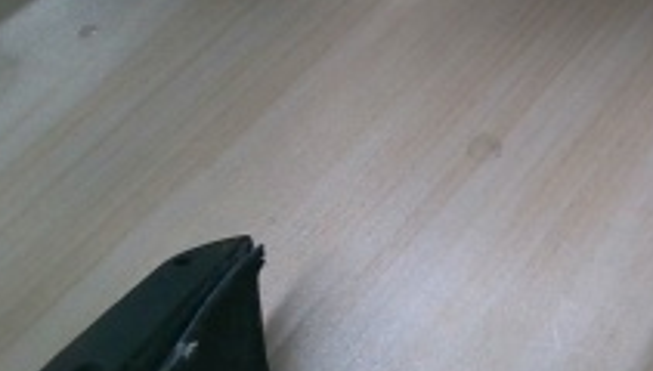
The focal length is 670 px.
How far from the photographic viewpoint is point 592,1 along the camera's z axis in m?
0.134

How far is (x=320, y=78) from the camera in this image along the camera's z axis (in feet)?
0.438

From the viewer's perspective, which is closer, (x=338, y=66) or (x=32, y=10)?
(x=338, y=66)

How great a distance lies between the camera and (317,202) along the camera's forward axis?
11.9 cm

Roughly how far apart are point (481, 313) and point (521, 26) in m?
0.063

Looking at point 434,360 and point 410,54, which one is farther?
point 410,54

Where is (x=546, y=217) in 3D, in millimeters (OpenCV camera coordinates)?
(37, 5, 109)

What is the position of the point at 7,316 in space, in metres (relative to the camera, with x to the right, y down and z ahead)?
(-0.049, 0.021, 0.116)

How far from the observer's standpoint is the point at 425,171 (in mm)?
118

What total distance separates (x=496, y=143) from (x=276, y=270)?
0.044m

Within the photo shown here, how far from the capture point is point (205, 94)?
0.136m

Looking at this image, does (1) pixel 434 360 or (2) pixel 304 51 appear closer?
(1) pixel 434 360

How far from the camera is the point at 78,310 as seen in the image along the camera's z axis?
0.115m

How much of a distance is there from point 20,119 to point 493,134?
0.289ft

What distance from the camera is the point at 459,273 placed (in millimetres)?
107

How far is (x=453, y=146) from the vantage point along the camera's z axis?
0.394ft

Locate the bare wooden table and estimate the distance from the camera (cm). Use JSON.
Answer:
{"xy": [499, 94], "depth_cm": 12.5}

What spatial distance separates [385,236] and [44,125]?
0.068m
